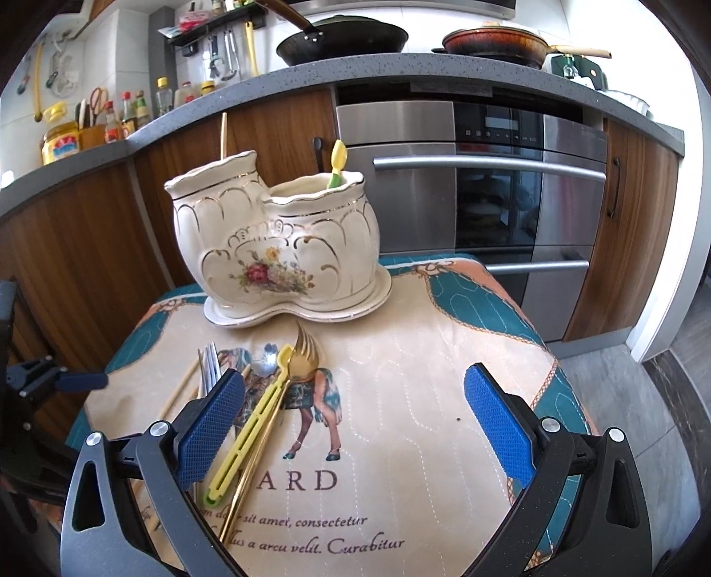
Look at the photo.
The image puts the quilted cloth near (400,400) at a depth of 162 millimetres.
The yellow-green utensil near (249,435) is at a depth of 144 millimetres.
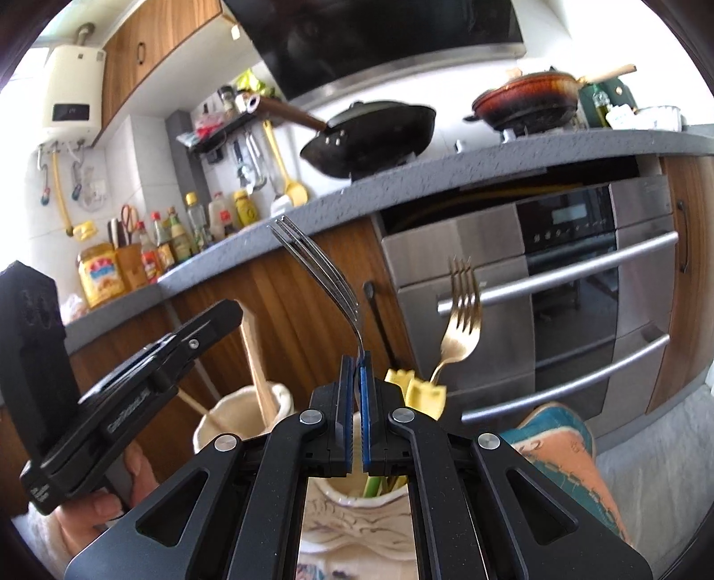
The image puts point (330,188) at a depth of 893 millimetres.
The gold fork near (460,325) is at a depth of 146 millimetres.
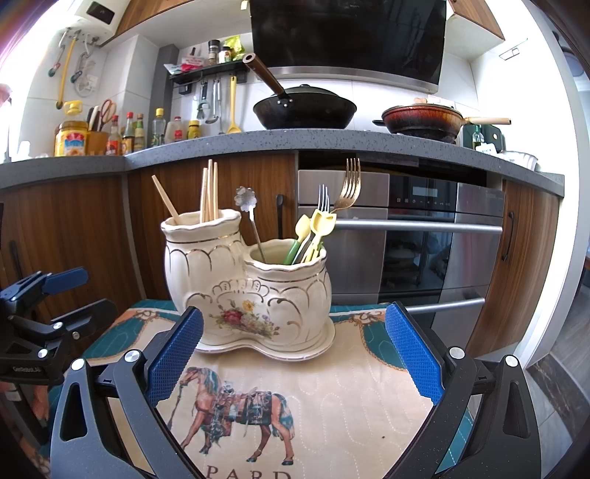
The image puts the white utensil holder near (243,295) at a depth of 194 millimetres.
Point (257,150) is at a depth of 417 millimetres.
